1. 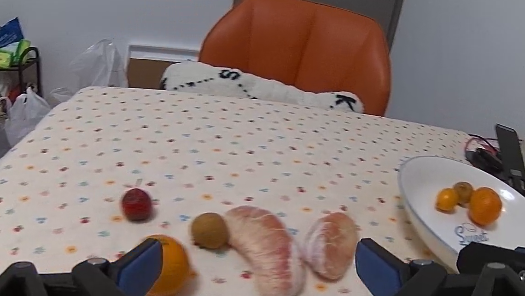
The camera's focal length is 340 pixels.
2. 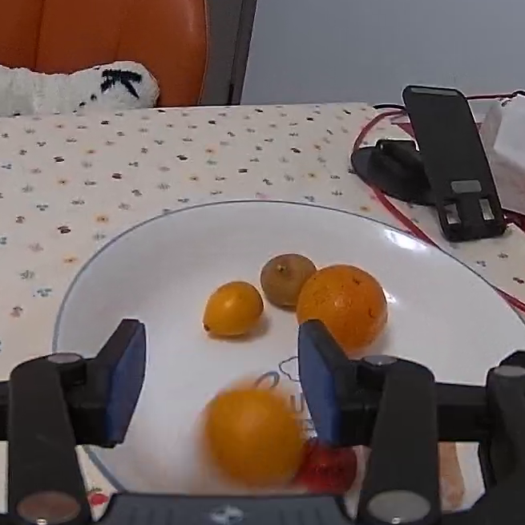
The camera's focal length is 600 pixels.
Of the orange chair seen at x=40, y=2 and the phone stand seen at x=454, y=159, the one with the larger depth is the orange chair.
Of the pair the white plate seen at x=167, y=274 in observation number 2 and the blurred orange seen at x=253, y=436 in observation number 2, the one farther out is the white plate.
